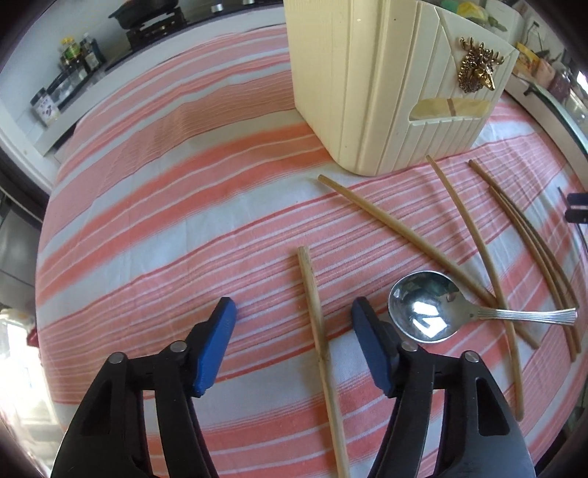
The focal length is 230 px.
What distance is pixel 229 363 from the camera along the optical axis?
109 mm

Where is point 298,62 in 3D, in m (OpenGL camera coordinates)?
(0.005, 0.137, -0.132)

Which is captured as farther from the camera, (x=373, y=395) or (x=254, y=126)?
(x=254, y=126)

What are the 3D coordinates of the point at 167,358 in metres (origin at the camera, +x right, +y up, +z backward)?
(-0.045, -0.041, -0.065)

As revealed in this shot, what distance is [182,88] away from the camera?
23.1 centimetres

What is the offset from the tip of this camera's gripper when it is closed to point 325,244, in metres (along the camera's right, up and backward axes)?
(0.020, 0.034, -0.001)

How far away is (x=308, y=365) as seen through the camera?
10.7 centimetres

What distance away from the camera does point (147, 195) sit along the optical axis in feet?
0.514

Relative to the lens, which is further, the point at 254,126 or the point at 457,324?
the point at 254,126

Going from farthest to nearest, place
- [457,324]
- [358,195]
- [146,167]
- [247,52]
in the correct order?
[247,52]
[146,167]
[358,195]
[457,324]

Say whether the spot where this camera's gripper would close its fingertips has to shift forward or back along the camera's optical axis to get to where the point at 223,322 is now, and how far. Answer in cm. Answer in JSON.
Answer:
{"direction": "back", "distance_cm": 3.3}

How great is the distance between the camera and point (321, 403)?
9.8 cm

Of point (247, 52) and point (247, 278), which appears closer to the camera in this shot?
point (247, 278)

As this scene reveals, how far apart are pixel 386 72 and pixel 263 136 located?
0.116m

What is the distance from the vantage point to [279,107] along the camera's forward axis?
18.6 cm

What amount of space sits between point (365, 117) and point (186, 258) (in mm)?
136

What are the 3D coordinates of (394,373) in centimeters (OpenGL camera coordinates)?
(3.6, -4.6, -6.4)

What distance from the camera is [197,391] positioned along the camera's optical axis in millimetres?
61

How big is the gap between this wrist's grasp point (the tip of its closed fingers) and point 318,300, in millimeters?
20

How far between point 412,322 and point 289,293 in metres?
0.067

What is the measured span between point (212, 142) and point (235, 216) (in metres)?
0.081

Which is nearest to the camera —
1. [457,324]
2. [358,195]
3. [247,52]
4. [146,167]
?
[457,324]

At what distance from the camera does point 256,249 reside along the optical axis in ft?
0.437

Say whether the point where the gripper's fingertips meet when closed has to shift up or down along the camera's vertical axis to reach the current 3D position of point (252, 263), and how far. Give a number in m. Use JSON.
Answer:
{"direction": "up", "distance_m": 0.023}

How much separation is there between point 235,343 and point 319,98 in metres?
0.164

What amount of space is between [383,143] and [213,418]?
19.1 cm

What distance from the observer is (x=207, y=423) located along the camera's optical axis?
94 mm
